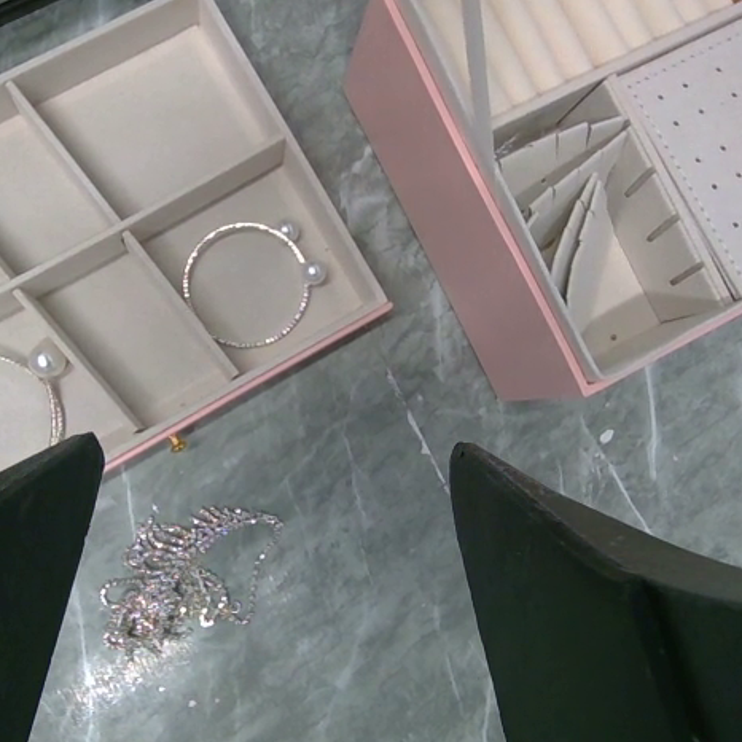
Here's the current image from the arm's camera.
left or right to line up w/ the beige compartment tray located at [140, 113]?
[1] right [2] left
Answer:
2
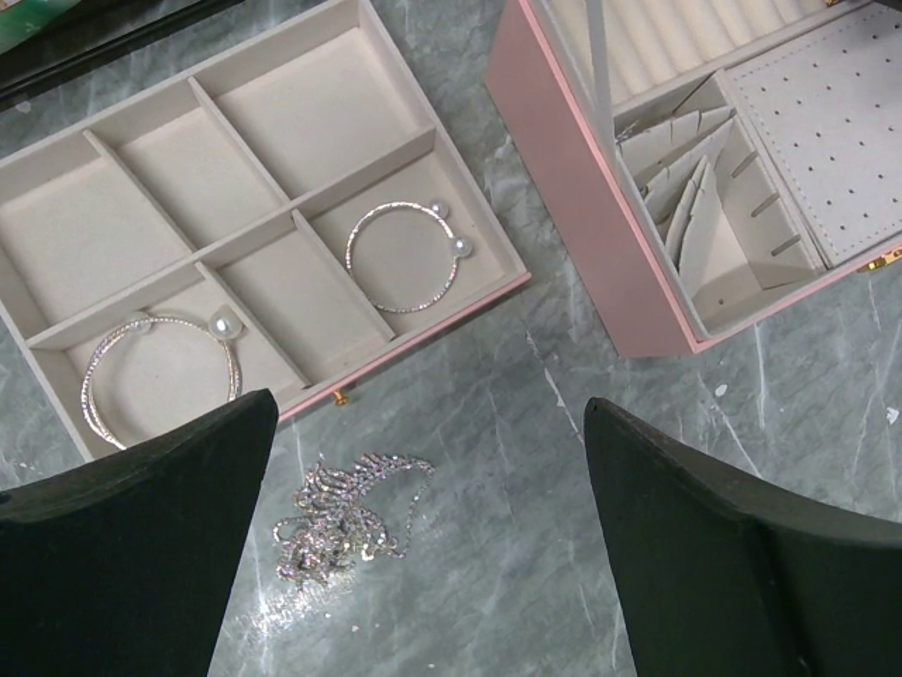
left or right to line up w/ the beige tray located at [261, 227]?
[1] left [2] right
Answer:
1
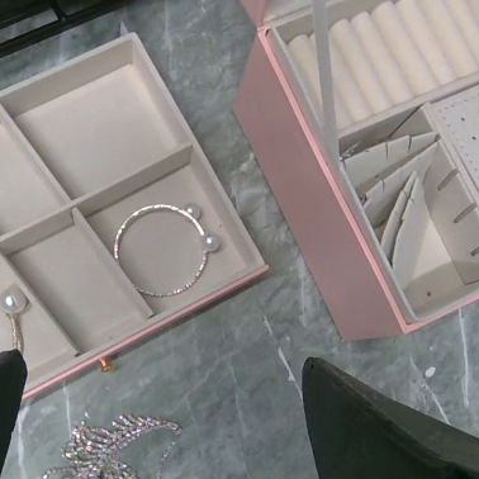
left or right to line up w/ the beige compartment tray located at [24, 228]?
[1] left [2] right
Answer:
1
